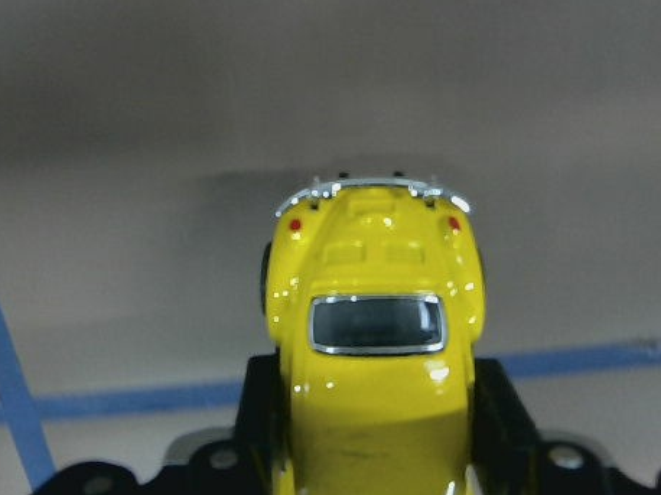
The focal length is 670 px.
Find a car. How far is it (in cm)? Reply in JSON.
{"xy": [375, 293], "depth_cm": 12.2}
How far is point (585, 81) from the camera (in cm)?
16.8
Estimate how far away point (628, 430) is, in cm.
21.0
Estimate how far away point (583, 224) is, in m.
0.183
